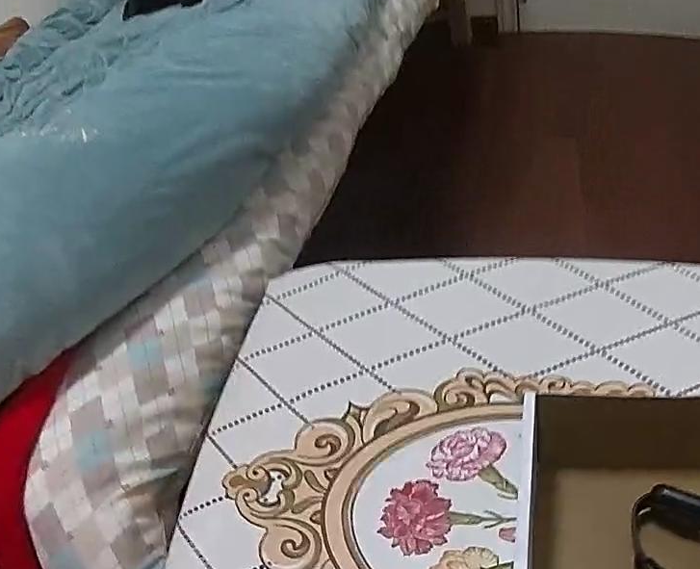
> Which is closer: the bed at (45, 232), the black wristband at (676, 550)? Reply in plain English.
The black wristband is closer.
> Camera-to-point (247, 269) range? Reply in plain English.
The camera is 56.5 cm from point (247, 269).
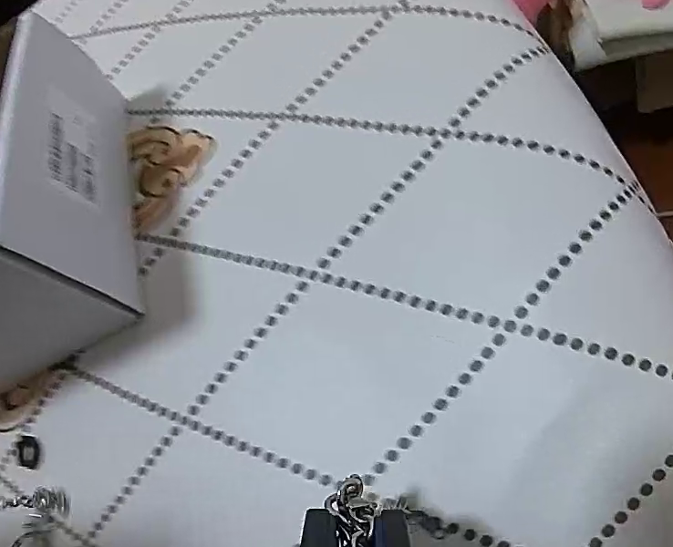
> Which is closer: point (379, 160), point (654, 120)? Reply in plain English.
Point (379, 160) is closer.
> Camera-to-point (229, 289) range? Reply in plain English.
The camera is 18.8 cm from point (229, 289).
